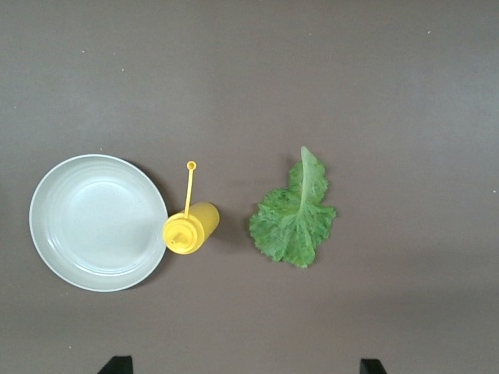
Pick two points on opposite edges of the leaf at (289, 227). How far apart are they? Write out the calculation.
Actual span ≈ 13.9 cm
Opposite edges: (268, 256), (326, 179)
Span in the image = √((326 - 268)² + (256 - 179)²) = 96 px
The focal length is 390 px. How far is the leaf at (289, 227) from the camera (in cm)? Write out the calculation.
Depth = focal length × actual span / span in the image = 390 × 13.9 / 96 = 56.5 cm
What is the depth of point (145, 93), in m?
0.54
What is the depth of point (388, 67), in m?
0.54
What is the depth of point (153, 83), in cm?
54.1
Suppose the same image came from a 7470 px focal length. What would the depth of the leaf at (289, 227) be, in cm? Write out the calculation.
Depth = focal length × actual span / span in the image = 7470 × 13.9 / 96 = 1081.6 cm
